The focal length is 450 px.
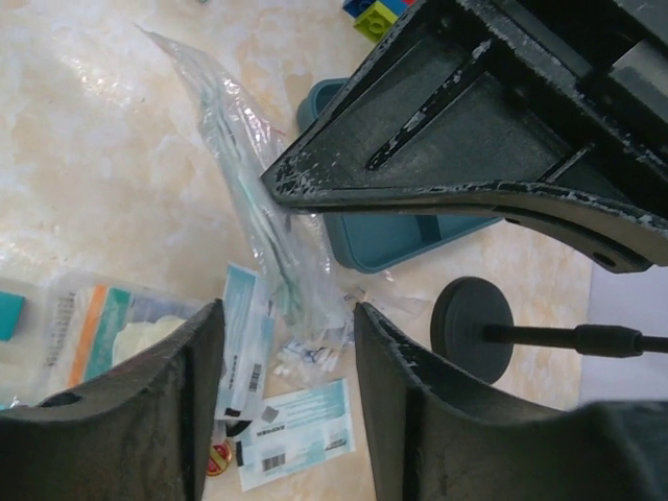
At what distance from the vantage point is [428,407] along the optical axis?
7.2cm

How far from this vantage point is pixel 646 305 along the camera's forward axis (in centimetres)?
54.8

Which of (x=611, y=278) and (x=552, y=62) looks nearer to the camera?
(x=552, y=62)

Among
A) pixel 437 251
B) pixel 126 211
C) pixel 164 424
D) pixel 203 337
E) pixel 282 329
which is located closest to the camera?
pixel 164 424

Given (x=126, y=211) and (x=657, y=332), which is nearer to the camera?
(x=126, y=211)

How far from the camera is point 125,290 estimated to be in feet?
0.930

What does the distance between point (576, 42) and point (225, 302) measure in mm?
239

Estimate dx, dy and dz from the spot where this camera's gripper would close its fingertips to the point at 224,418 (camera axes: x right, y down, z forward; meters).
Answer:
(-0.058, 0.090, 0.147)

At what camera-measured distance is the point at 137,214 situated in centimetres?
29.3

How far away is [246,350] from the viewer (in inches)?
12.31

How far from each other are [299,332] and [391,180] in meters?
0.228

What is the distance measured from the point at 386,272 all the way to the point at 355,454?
0.512ft

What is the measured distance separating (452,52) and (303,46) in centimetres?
27.6

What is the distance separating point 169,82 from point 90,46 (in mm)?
54

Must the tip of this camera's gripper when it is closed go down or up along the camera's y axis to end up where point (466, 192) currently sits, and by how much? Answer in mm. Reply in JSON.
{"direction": "up", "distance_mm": 38}

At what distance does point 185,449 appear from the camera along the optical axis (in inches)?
3.60

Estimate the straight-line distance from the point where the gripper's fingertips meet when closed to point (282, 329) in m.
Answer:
0.204

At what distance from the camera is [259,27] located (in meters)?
0.359

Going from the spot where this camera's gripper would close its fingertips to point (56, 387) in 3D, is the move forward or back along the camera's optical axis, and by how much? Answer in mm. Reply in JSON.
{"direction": "forward", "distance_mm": 108}

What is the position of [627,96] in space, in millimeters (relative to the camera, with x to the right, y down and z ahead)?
(68, -36, 109)

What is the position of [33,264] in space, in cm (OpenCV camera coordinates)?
(-17.9, 0.8, 25.5)

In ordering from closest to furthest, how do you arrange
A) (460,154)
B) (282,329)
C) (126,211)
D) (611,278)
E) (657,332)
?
(460,154)
(126,211)
(282,329)
(657,332)
(611,278)

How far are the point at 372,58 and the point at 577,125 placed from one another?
5.9cm

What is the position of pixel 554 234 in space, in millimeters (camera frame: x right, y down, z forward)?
(70, -5, 148)

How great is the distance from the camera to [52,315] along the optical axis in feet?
0.848

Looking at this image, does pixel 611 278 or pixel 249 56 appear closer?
pixel 249 56

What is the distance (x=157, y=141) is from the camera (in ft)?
0.999
